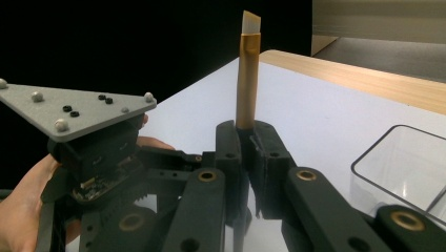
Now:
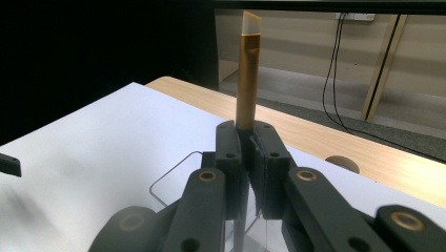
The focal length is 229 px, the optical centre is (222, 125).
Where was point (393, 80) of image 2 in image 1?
out of view
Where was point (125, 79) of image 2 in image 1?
[219, 58]
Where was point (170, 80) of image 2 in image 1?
[277, 53]
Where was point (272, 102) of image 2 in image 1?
hidden
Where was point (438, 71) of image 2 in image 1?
out of view
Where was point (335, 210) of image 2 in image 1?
on the gripper
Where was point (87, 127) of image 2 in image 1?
[203, 101]
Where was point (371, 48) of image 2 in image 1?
out of view
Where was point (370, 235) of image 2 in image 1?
on the gripper
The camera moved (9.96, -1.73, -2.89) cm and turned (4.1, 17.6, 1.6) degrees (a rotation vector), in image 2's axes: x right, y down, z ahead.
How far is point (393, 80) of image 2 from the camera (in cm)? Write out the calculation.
Match in image 1: out of view, so can't triangulate
Estimated depth ~ 119.0 cm
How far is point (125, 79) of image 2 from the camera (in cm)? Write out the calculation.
Match in image 1: (219, 58)
Lens distortion: small
With the camera's turn undone = (219, 58) rotated by (-4.1, -17.6, -1.6) degrees = (145, 74)
Shift in x = 145 - 125 = 20 px
Pixels from centre = 145 - 222 = -77 px
Depth = (focal length * move right - pixels from centre * move ahead) / shift = (229 * 9.96 - (-77) * (-2.89)) / 20 = (2280.84 - 222.53) / 20 = 2058.31 / 20 = 102.9 cm
